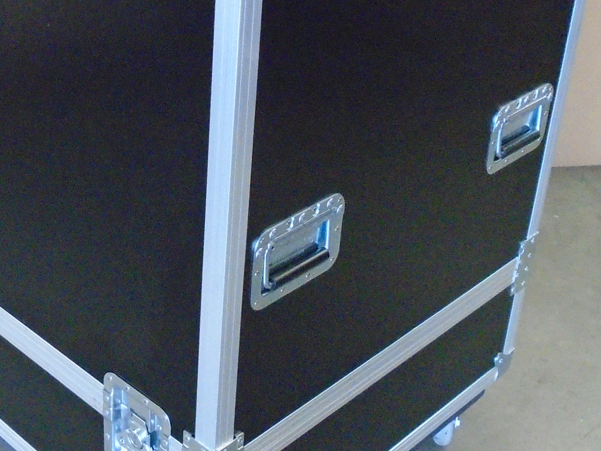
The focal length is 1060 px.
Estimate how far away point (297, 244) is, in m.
1.177
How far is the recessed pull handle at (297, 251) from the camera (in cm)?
119.0
